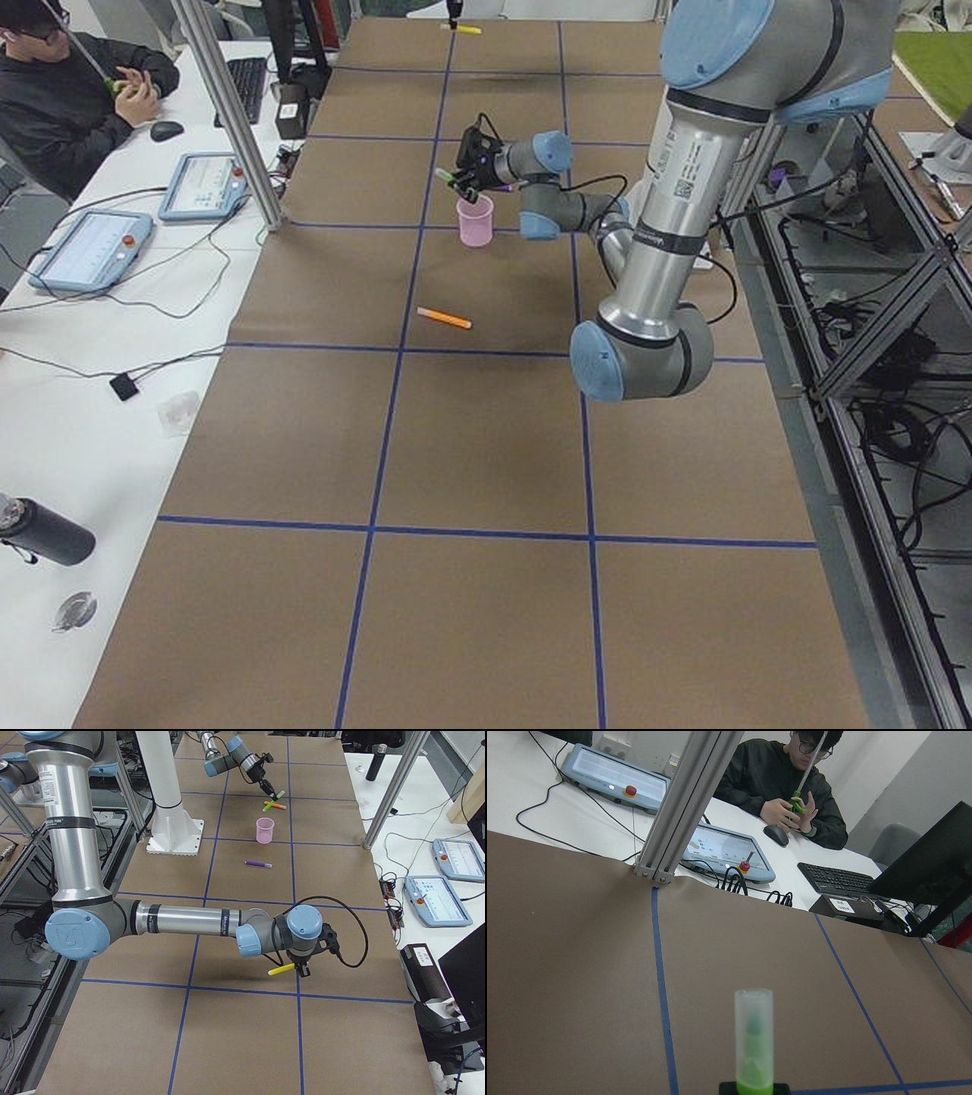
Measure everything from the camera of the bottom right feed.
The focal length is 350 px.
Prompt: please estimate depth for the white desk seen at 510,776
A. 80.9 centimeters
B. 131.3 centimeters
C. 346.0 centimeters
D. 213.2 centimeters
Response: A. 80.9 centimeters

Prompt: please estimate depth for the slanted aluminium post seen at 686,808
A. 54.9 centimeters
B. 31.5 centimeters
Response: A. 54.9 centimeters

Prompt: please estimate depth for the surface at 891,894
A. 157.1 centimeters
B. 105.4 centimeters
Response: B. 105.4 centimeters

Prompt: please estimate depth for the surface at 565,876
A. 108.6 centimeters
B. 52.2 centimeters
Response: B. 52.2 centimeters

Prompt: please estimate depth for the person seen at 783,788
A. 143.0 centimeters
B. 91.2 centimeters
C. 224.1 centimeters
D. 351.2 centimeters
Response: A. 143.0 centimeters

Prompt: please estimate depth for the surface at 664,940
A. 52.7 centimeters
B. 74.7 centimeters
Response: A. 52.7 centimeters

